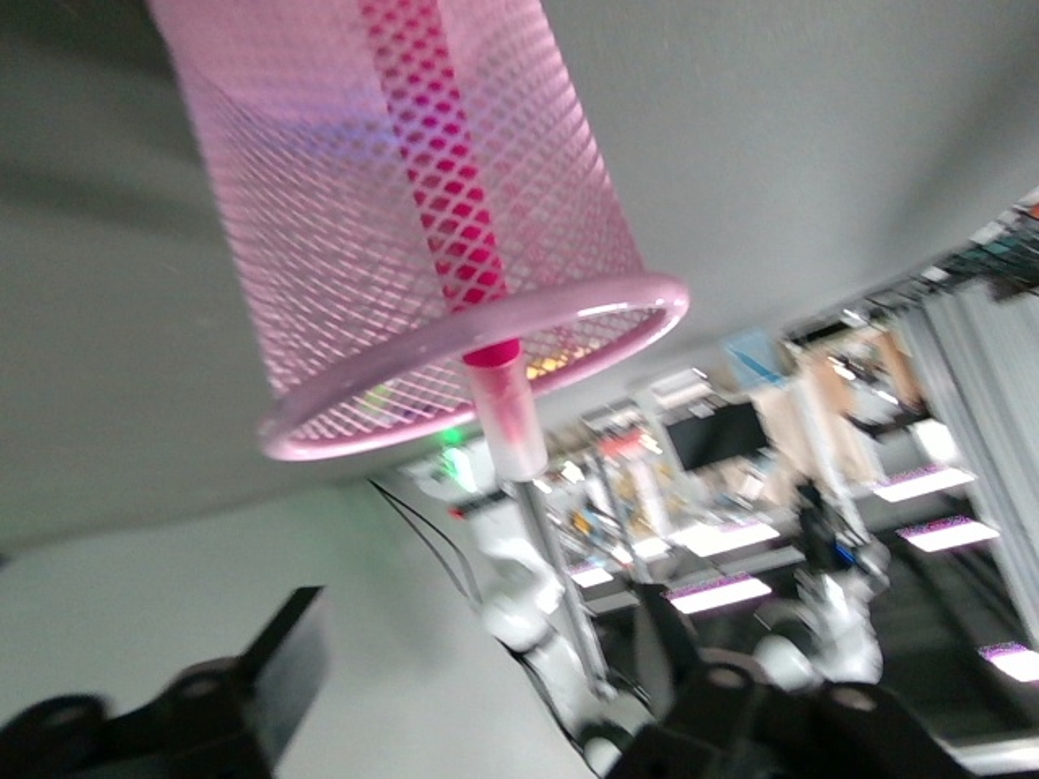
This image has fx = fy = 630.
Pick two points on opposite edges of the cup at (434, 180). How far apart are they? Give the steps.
Actual size ~ 6.8 cm
Edges: (225, 234), (595, 140)
Size in the image = sqrt((595 - 225)**2 + (234 - 140)**2) = 382 px
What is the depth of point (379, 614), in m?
1.109
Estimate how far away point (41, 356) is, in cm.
25.2
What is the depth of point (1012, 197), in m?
0.723
